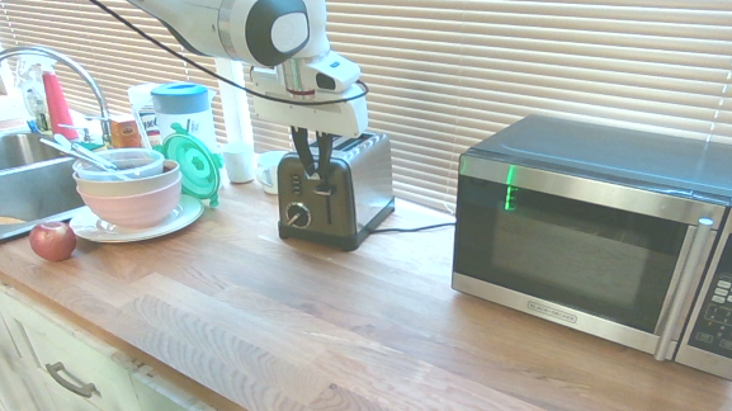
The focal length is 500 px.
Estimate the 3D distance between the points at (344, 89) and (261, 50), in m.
0.137
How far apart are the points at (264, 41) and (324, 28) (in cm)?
13.0
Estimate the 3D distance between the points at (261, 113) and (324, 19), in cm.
20.3
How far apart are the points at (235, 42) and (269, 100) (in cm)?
18.9
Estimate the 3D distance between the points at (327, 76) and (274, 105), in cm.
13.8
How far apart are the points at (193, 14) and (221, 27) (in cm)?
5.0
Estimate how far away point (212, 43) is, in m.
0.655
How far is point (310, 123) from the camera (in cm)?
81.3
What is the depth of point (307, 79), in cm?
73.8
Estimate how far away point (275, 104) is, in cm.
81.8
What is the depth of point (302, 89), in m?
0.765
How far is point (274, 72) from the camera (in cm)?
79.8
